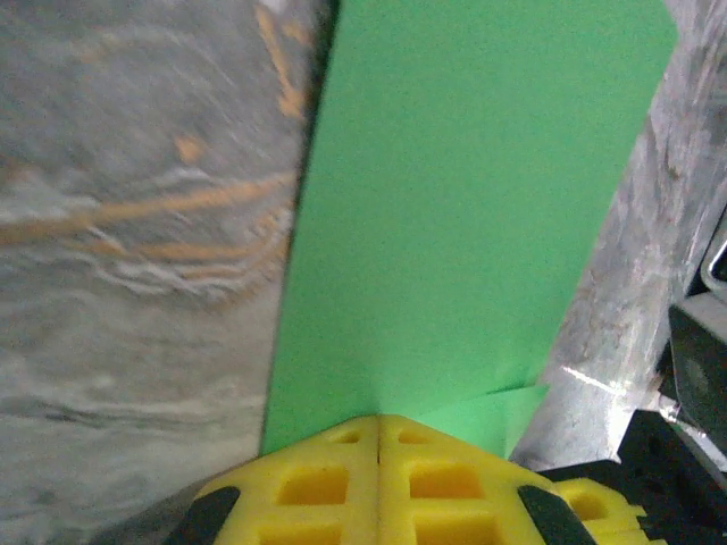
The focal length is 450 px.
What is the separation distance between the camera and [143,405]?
56mm

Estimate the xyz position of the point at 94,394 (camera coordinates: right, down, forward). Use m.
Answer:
(-0.032, 0.014, 0.051)

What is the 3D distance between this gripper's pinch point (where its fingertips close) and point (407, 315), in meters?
0.028

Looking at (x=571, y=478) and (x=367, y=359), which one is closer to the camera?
(x=367, y=359)

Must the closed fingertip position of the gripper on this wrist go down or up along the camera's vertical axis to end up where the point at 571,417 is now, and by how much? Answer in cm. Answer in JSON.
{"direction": "down", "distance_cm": 3.3}

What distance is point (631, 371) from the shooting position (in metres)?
0.275

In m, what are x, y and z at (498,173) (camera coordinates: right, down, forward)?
(0.027, -0.021, 0.093)

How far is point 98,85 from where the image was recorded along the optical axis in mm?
42

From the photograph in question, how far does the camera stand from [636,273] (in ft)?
0.675

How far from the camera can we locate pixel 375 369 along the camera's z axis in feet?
0.283

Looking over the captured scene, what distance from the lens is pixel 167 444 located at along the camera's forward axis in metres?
0.060

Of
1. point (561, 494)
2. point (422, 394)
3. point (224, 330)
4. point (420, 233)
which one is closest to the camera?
point (224, 330)

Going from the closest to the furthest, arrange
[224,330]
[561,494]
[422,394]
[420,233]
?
[224,330], [420,233], [422,394], [561,494]

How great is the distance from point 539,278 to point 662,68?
8.4 centimetres

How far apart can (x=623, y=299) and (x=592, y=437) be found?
0.333 ft

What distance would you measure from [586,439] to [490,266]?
19.8 centimetres

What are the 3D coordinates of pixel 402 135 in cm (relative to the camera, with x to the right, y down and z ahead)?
(0.5, -2.2, 7.1)

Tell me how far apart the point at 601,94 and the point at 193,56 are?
0.354 ft

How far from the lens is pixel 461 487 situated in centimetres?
7.2

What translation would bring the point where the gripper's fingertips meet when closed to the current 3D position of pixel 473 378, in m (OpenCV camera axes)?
(0.026, -0.007, 0.025)

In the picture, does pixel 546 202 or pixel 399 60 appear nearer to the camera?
pixel 399 60

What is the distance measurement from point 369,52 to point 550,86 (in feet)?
0.177

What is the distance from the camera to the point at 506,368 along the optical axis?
131mm

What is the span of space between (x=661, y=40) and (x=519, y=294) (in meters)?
0.090

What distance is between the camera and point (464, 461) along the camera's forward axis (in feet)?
0.231

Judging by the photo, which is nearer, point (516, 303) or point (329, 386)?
point (329, 386)

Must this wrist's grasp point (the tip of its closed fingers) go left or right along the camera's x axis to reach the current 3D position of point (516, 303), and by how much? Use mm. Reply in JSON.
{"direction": "right", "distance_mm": 39}
